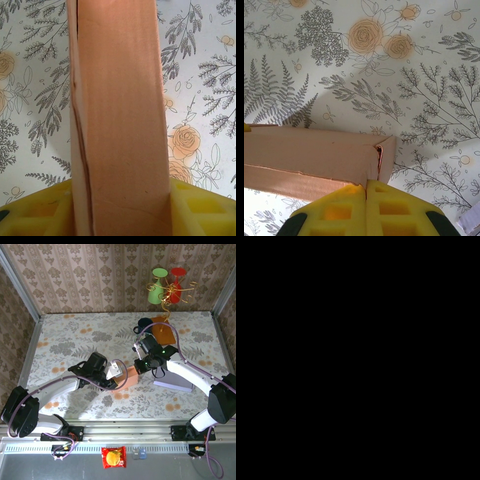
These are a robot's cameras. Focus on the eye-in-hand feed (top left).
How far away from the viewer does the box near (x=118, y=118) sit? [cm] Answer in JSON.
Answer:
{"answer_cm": 7.6}
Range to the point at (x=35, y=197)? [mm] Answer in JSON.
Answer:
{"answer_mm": 73}
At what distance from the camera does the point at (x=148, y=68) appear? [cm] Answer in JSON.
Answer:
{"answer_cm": 8.2}
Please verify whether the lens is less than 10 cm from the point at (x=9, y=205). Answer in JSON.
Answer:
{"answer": true}
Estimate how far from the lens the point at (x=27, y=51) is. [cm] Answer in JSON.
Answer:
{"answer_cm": 20.0}
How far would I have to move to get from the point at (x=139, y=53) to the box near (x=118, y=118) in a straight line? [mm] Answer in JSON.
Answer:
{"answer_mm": 30}
